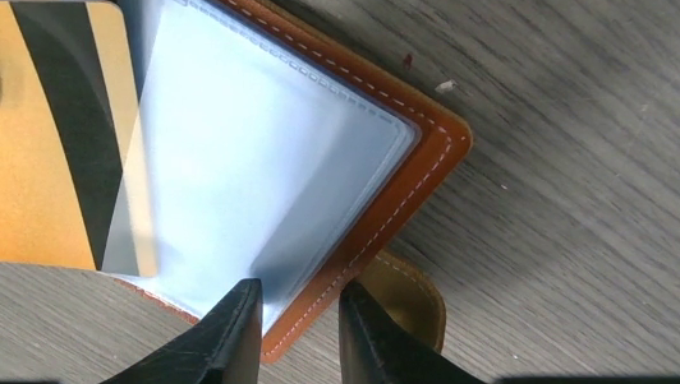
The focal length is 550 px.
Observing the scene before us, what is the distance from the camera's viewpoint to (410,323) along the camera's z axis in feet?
0.45

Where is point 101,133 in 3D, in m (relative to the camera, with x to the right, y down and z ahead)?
(-0.053, -0.013, 0.121)

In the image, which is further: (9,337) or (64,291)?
(9,337)

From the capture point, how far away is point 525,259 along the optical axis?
132 millimetres

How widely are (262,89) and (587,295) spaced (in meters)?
0.09

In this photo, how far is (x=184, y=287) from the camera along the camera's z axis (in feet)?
0.50

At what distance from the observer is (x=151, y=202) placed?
0.14m

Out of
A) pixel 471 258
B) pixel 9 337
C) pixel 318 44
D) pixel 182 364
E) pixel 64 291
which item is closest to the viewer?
pixel 182 364

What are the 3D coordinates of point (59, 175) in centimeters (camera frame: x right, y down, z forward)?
(-6.7, -0.4, 12.8)

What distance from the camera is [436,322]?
135 millimetres

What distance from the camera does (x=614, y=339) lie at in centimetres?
14.0

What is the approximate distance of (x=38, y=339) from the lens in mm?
202

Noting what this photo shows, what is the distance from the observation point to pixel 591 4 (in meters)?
0.10

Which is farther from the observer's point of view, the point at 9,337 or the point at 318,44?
the point at 9,337

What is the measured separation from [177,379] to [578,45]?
88 mm

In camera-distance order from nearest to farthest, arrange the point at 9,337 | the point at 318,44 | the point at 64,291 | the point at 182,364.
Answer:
the point at 182,364 < the point at 318,44 < the point at 64,291 < the point at 9,337

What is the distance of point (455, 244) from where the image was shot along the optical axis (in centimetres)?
13.3

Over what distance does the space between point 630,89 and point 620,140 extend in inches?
0.42

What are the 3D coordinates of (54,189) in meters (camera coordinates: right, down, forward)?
(-0.070, -0.001, 0.131)

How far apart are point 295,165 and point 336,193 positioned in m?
0.01

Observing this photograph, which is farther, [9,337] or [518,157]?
[9,337]

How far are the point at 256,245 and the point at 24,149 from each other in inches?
2.26

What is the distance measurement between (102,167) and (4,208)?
31 millimetres
